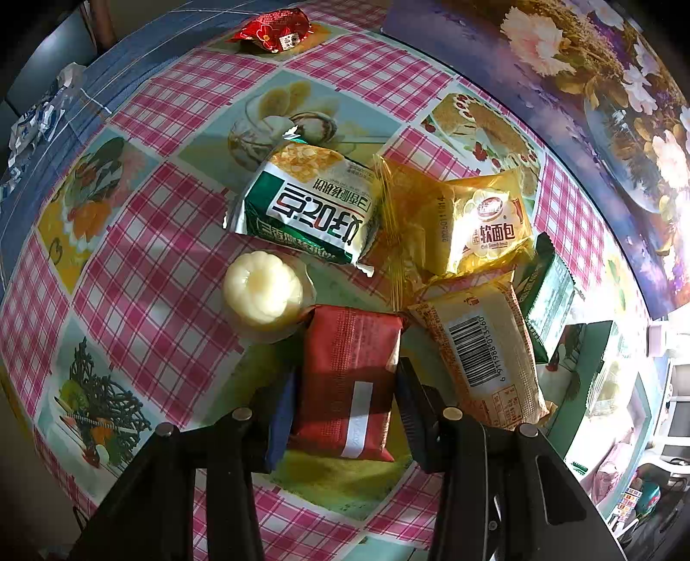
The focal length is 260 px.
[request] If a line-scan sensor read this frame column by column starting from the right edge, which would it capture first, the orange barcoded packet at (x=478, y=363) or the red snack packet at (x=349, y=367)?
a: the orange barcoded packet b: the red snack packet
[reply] a: the orange barcoded packet
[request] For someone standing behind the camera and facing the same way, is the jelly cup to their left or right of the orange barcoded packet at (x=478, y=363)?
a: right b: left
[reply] b: left
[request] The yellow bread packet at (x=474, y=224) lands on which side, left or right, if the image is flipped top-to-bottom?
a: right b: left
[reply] a: right
